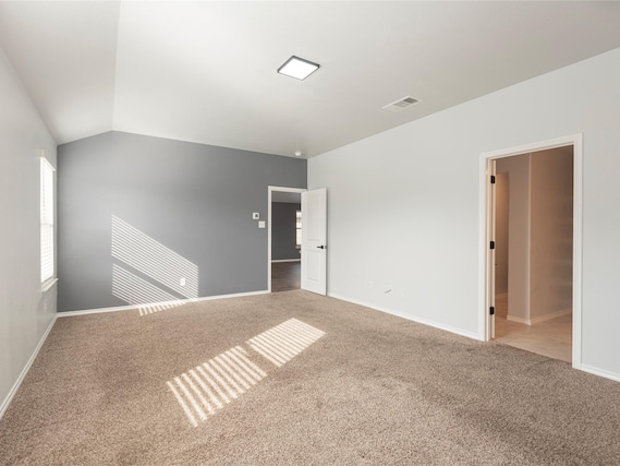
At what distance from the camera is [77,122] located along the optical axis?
12.5 feet

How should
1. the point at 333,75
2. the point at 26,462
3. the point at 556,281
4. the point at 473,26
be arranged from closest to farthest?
the point at 26,462, the point at 473,26, the point at 333,75, the point at 556,281

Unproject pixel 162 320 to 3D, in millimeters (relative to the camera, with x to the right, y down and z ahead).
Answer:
(-2038, 1204, 4208)

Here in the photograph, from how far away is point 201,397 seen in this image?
228 centimetres

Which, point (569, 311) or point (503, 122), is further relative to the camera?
point (569, 311)

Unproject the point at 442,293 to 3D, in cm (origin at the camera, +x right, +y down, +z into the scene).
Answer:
(167, 76, 400)

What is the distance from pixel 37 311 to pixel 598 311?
5.28 meters

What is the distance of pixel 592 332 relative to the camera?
2828mm

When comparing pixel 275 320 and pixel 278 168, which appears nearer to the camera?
pixel 275 320

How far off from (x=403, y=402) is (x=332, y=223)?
3.90 meters

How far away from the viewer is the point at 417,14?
7.25ft

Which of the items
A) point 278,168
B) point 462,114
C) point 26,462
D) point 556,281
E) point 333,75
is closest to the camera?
point 26,462

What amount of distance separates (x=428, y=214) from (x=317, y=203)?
8.02 feet

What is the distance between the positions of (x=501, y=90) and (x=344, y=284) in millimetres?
3572

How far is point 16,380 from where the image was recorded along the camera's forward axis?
7.67ft

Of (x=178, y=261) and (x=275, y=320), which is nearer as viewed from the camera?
(x=275, y=320)

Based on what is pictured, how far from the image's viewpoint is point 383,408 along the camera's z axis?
7.13 feet

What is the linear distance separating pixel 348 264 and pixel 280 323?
1.87 meters

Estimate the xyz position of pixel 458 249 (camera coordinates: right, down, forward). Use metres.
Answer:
(1.78, 0.20, 3.84)

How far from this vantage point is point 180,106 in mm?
3726

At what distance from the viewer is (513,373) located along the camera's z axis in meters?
2.77

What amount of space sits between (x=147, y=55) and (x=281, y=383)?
2.97 m

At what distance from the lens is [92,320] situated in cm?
416
